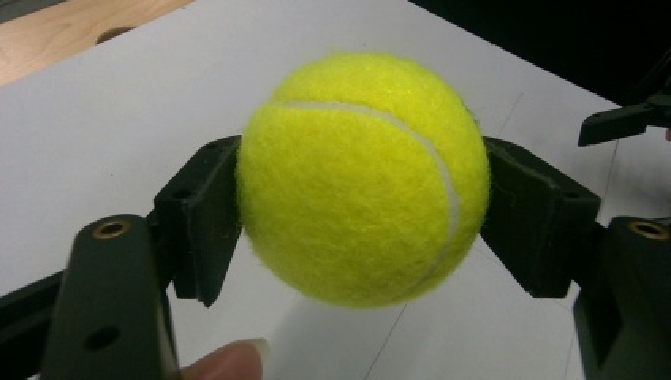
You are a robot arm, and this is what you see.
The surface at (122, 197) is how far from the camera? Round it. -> The surface at (122, 197) sits 20 centimeters from the camera.
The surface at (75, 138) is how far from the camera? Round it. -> The surface at (75, 138) sits 22 centimeters from the camera.
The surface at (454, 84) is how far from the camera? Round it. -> The surface at (454, 84) sits 32 centimeters from the camera.
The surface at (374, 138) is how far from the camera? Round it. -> The surface at (374, 138) sits 8 centimeters from the camera.
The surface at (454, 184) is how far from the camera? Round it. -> The surface at (454, 184) sits 8 centimeters from the camera.
